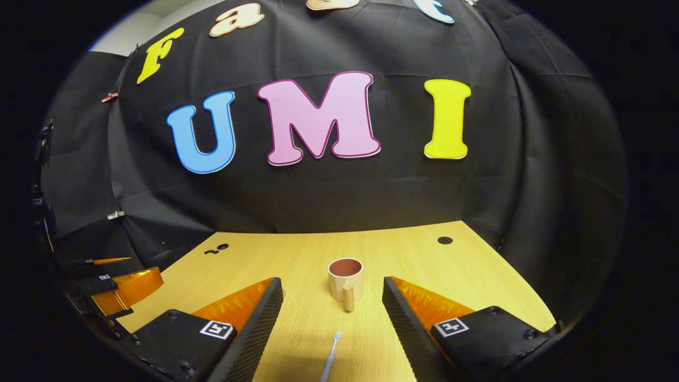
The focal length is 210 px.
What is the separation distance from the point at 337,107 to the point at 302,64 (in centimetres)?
20.1

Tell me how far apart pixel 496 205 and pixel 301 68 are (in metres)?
0.951

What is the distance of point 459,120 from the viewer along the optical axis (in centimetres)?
56.0

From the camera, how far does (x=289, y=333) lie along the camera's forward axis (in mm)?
306

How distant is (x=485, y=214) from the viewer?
69.7cm

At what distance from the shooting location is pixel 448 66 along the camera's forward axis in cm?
48.8

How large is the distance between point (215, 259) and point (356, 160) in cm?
65.1

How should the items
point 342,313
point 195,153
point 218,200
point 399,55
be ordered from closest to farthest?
point 342,313
point 399,55
point 195,153
point 218,200

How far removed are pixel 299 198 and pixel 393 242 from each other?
0.367 meters

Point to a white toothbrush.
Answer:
(328, 364)

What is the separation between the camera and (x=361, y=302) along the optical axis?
0.389 meters

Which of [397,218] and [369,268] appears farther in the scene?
[397,218]

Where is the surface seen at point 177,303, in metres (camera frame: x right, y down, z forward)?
(-0.453, 0.363, 0.341)

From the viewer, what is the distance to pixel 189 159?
0.598 metres

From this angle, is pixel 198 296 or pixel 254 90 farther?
pixel 254 90

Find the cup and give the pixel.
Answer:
[345, 279]

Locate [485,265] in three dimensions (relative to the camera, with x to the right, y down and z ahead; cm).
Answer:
(39.9, 22.6, 40.7)

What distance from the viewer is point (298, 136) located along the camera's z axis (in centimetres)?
59.8

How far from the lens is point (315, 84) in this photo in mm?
533
